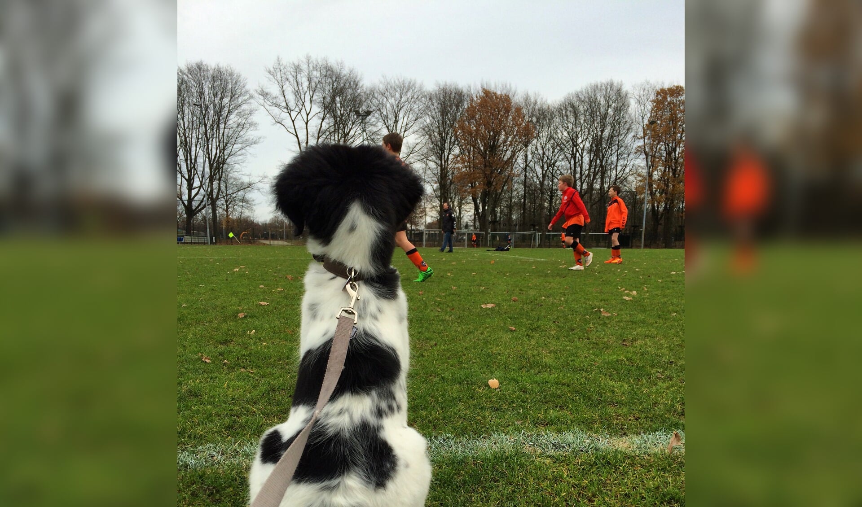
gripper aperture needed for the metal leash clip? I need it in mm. 23 mm
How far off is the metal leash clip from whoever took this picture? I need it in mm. 588 mm
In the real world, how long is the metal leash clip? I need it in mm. 65 mm
